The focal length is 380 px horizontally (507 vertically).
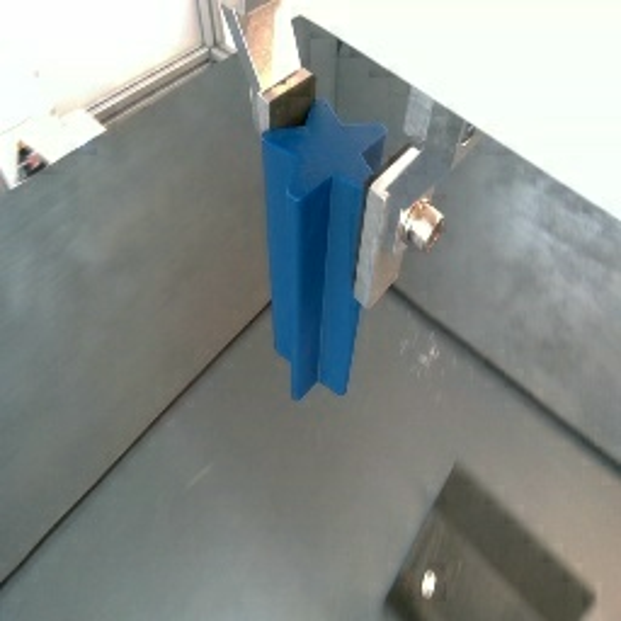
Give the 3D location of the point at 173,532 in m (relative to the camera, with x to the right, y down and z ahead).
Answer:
(-0.121, 0.153, 0.351)

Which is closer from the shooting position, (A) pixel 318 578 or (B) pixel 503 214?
(A) pixel 318 578

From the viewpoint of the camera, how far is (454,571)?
1.066 ft

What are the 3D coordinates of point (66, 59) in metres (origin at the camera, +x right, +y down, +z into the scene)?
(-0.431, -0.347, 0.686)

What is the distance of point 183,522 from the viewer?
1.165 ft

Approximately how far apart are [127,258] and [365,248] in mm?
335

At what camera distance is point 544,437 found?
388mm

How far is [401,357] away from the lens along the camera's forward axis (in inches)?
17.25

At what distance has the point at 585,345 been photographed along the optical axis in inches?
14.87

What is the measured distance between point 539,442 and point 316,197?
0.38m

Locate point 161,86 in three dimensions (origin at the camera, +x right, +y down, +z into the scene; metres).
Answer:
(-0.298, -0.358, 0.792)

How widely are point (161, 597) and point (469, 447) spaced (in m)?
0.31

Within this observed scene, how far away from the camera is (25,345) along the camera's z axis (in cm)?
33.6

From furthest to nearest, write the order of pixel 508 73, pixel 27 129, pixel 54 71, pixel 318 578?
pixel 54 71
pixel 27 129
pixel 318 578
pixel 508 73

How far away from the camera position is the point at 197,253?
422 mm

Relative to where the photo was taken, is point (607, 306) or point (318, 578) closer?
point (318, 578)

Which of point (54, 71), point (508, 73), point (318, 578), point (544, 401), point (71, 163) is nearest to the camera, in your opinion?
point (508, 73)

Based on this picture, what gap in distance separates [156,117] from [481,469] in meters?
0.43

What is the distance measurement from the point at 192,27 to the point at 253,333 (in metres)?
0.66

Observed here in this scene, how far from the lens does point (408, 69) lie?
0.08 metres

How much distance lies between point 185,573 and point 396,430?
226 mm

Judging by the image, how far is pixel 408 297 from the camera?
1.535ft

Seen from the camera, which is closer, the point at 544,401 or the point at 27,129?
the point at 544,401
